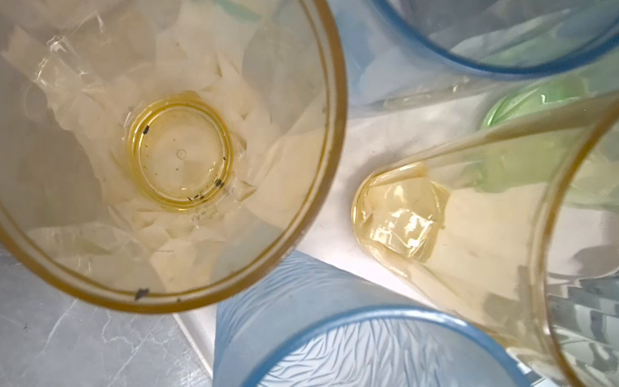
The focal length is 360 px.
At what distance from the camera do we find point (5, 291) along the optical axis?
0.178m

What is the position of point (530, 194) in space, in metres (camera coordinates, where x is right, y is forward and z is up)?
(0.052, 0.106, -0.001)

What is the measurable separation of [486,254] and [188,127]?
0.154m

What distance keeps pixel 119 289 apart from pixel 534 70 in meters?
0.101

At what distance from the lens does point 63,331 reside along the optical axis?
7.40 inches

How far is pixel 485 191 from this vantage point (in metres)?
0.123

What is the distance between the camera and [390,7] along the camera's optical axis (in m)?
0.086

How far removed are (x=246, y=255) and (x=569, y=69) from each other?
80 mm

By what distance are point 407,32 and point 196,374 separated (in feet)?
0.681

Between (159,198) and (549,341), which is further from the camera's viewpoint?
(159,198)

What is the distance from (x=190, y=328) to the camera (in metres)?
0.207

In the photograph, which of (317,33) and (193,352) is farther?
(193,352)

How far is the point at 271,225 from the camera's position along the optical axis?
3.29 inches

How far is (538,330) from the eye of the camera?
0.333 feet

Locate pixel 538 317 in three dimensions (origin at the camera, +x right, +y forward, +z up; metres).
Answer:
(0.052, 0.101, -0.028)

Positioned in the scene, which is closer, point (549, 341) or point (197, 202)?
point (549, 341)

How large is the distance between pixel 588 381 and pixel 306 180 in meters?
0.088

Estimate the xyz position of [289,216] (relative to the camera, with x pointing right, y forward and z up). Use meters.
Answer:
(-0.005, 0.083, -0.005)

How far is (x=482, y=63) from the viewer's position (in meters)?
0.092

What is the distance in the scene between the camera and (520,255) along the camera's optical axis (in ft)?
0.341

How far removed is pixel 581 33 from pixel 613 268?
23.2cm
